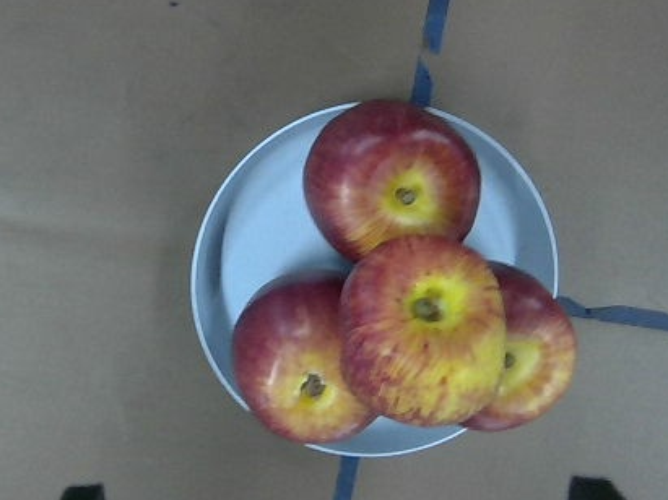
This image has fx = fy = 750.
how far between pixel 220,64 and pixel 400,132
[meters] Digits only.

0.105

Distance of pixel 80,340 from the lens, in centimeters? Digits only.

38.7

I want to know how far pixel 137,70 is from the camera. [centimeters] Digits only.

36.0

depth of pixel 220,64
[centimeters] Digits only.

36.4

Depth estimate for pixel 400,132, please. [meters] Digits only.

0.316

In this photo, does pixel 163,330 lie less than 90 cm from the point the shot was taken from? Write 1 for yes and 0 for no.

1

